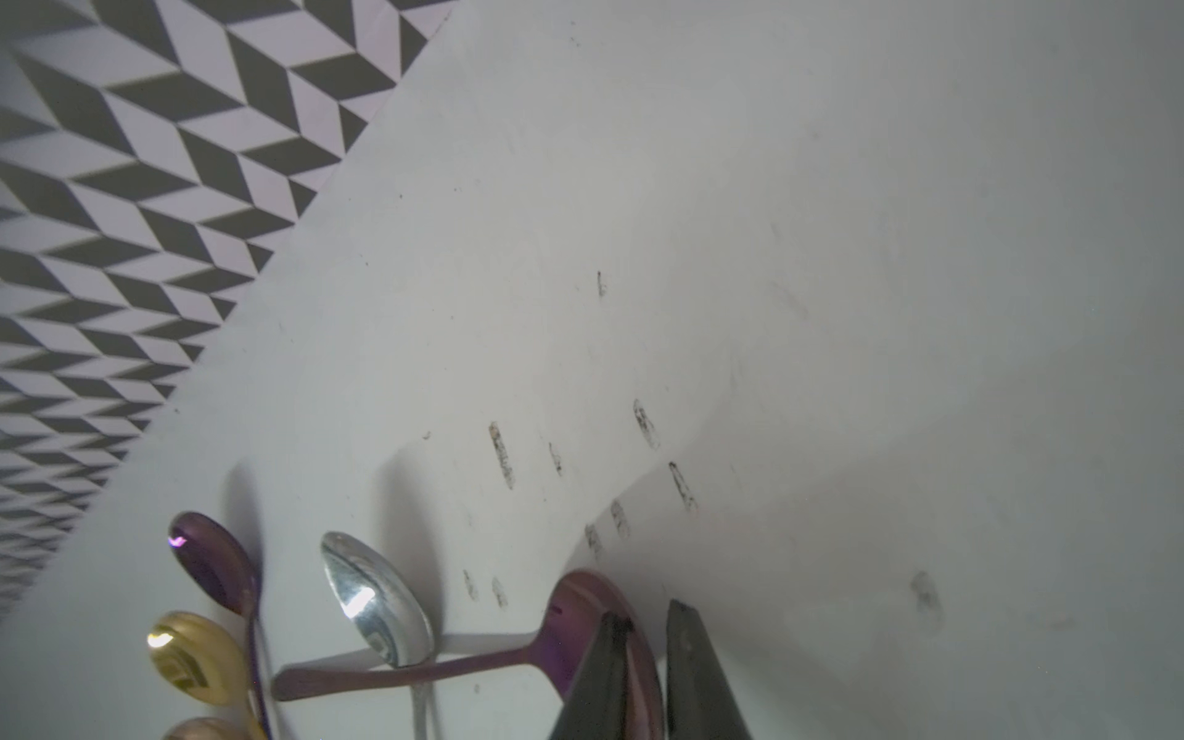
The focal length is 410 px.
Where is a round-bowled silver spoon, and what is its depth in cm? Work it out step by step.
Position in the image: (380, 605)
Edges: (325, 534), (424, 662)
Apparent size = √((424 - 325)² + (662 - 534)²) = 162 px
Real size ≈ 5.1 cm
Distance from the camera = focal length · real size / apparent size = 410 · 5.1 / 162 = 12.9 cm
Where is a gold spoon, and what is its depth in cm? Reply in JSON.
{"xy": [199, 661], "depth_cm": 18.7}
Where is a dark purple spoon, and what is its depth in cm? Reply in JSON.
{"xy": [211, 556], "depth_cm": 19.5}
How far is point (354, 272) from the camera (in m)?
0.20
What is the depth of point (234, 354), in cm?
25.6
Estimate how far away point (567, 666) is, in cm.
10.3
